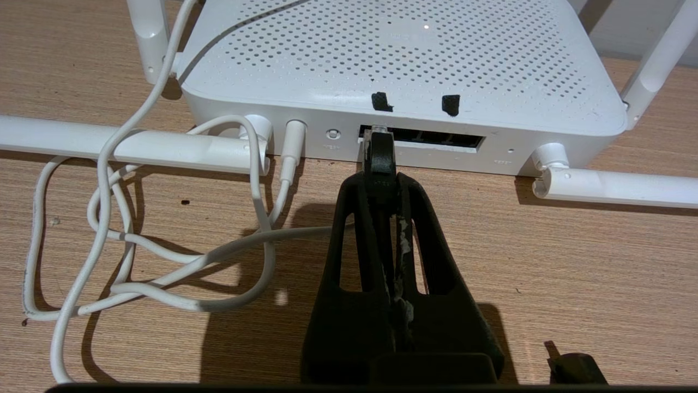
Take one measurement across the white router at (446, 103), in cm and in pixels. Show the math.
Real size ≈ 21.6 cm
Opposite edges: (188, 103), (649, 103)
Apparent size = 649 - 188 = 461 px
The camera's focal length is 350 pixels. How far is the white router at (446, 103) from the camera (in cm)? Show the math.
Distance = focal length * real size / apparent size = 350 * 21.6 / 461 = 16.4 cm
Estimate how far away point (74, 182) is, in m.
0.154
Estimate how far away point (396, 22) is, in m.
0.173
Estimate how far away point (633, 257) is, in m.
0.160
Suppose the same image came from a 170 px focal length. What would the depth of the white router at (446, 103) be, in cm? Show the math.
Distance = focal length * real size / apparent size = 170 * 21.6 / 461 = 8.0 cm
